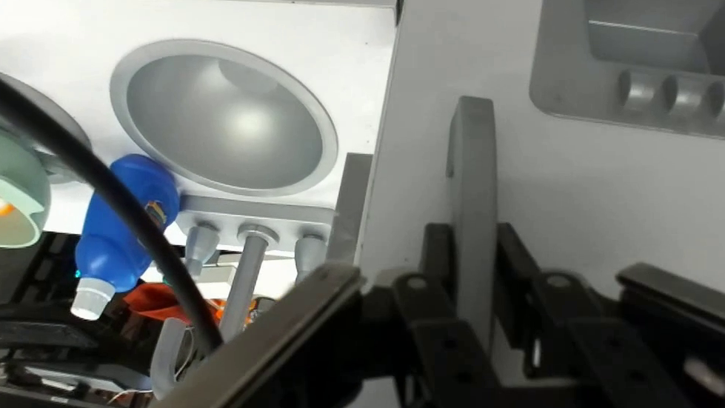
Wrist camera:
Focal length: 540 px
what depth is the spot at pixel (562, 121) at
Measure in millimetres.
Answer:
Roughly 233 mm.
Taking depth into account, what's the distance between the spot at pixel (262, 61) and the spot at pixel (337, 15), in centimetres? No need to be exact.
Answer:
Roughly 6 cm.
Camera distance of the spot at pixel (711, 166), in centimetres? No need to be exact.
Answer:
Roughly 22 cm.
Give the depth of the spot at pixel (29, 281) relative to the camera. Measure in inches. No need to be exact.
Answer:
Roughly 86 in.
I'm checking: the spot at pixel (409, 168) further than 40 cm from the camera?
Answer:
Nope.
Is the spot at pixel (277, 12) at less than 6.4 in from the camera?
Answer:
Nope.
